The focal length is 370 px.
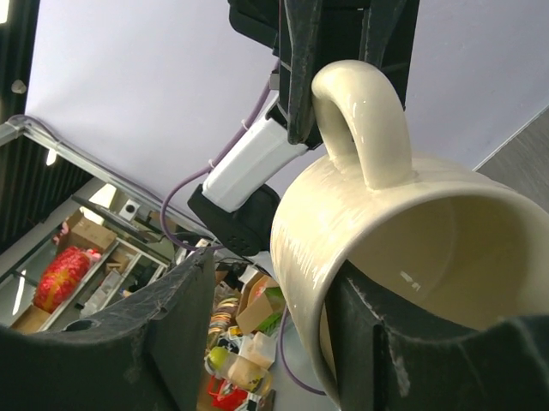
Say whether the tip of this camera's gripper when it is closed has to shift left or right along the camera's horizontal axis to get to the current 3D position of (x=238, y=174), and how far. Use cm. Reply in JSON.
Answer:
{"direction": "left", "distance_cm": 3.9}

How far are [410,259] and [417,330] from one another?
4.32 inches

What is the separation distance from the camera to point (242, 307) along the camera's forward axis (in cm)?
130.4

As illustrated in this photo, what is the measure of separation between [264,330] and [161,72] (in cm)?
83.8

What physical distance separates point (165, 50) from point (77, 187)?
159.77 inches

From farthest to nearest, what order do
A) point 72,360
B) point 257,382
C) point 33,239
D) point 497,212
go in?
point 33,239 > point 257,382 > point 497,212 > point 72,360

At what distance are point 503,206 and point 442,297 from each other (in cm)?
5.9

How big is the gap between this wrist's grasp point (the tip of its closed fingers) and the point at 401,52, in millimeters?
124

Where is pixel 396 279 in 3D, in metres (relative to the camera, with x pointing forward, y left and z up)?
(0.175, -0.058, -0.035)

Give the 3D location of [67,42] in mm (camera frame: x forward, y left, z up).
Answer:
(808, 453, 357)

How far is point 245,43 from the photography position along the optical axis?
2.413ft

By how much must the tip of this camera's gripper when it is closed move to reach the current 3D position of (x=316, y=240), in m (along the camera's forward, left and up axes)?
(-0.029, -0.016, 0.009)

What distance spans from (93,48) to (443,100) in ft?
2.44

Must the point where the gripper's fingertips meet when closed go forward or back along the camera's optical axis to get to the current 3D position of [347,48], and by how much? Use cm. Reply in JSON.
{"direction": "forward", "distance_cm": 4.0}

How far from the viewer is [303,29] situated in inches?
6.16

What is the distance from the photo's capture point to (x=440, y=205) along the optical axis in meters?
0.16

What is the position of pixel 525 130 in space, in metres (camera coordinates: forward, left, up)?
(0.654, -0.446, 0.133)

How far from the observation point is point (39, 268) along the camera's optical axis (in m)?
3.88

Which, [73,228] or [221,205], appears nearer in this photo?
[221,205]

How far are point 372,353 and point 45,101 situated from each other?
1.06m

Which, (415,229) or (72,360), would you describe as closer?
(72,360)

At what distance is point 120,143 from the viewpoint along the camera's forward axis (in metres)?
0.93

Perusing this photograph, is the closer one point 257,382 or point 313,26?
point 313,26

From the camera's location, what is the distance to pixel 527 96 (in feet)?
2.30

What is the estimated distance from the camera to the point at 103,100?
2.865 feet

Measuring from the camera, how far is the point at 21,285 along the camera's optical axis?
12.468 feet

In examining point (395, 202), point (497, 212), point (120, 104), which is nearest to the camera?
point (395, 202)
